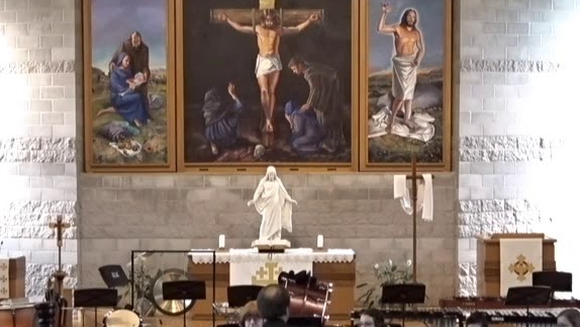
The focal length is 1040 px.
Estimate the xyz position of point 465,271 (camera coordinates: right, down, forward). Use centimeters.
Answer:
(332, 205, 1958)

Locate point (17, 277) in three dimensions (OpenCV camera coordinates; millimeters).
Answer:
(-4693, 1966, 17704)

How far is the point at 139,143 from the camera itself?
19.7 m

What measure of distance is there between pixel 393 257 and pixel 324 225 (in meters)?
1.44

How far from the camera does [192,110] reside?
64.6 ft

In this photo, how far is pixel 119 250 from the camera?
19.6m

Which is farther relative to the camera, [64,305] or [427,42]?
[427,42]

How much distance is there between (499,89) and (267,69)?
4.40 metres

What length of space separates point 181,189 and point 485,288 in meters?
5.94

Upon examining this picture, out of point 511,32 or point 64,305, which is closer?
point 64,305

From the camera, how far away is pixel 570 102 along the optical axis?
2006 centimetres

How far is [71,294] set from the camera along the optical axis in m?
16.9

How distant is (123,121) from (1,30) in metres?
2.87

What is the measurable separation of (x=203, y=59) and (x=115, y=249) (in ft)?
13.0

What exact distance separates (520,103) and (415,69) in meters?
2.10

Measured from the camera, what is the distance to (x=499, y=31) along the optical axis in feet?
64.8

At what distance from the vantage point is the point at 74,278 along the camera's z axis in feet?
63.4

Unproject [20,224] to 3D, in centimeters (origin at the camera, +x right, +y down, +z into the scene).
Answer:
(-510, 115, 1953)

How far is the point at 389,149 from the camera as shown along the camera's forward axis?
19.8 metres

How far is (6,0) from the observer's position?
774 inches

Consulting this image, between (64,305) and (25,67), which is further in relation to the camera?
(25,67)
